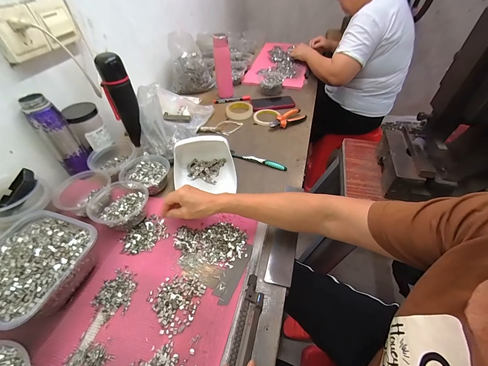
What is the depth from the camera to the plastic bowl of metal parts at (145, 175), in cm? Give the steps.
Opposite edges: (124, 167), (165, 187)
True span across the view: about 11.8 cm
Span in the image = sqrt((165 - 124)^2 + (187 - 167)^2) = 46 px
Focal length: about 230 px
Depth = focal length * true span / span in the image = 230 * 11.8 / 46 = 59.0 cm
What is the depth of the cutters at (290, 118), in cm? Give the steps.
Opposite edges: (268, 125), (300, 112)
True span across the view: about 11.7 cm
Span in the image = sqrt((300 - 268)^2 + (125 - 112)^2) = 35 px
Depth = focal length * true span / span in the image = 230 * 11.7 / 35 = 76.9 cm
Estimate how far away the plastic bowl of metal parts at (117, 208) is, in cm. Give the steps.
Opposite edges: (86, 206), (145, 206)
True span across the view: about 13.2 cm
Span in the image = 145 - 86 = 59 px
Depth = focal length * true span / span in the image = 230 * 13.2 / 59 = 51.5 cm
